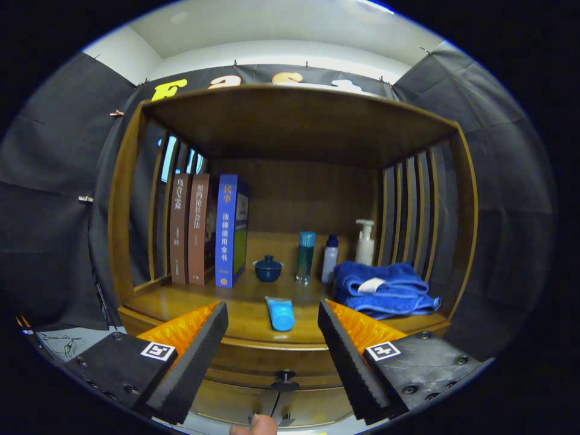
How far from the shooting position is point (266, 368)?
7.53 inches

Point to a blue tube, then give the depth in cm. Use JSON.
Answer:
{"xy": [280, 314], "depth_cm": 23.5}

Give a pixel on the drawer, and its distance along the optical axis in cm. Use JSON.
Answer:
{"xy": [246, 356], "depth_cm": 18.7}

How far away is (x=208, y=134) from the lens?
0.356 meters

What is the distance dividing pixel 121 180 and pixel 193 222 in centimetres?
18.5

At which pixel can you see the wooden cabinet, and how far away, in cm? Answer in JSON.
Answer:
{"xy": [294, 181], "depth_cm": 55.0}

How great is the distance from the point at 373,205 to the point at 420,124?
340 millimetres

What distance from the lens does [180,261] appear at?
352mm

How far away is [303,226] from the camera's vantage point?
545mm

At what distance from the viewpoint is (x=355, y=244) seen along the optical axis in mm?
545

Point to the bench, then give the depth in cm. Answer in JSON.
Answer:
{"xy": [246, 317], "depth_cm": 25.9}

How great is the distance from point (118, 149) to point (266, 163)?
1.078 metres

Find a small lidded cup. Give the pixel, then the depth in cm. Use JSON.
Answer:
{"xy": [268, 269], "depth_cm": 42.2}

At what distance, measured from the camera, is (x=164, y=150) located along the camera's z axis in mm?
309

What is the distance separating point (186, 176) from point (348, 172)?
0.434 m

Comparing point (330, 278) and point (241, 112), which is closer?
point (241, 112)

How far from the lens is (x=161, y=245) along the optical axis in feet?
1.128

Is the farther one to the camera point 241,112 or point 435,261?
point 435,261

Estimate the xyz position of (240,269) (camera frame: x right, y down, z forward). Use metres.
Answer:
(-0.121, 0.147, 0.464)

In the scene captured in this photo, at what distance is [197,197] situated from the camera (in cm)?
36.8

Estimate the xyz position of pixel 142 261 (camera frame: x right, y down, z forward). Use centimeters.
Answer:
(-79.5, 27.0, 83.2)

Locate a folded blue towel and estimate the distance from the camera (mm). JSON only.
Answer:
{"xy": [382, 290], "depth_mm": 268}

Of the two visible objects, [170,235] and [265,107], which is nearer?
[265,107]
